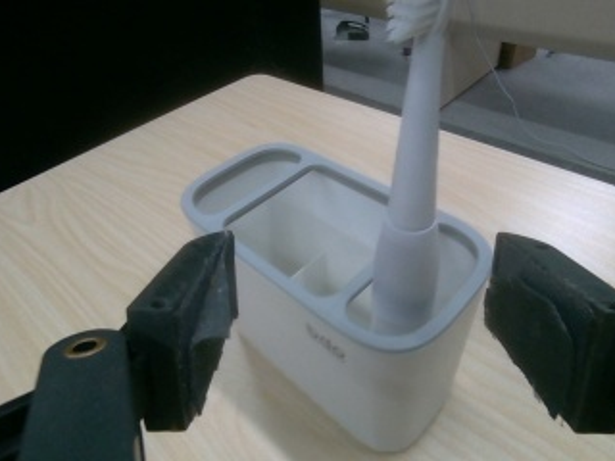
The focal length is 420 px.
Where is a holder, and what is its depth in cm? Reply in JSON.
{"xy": [300, 208], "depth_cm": 25.9}
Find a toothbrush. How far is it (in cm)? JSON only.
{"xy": [404, 264], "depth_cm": 14.0}
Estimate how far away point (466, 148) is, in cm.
43.5
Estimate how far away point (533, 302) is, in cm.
8.2
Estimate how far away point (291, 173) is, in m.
0.23
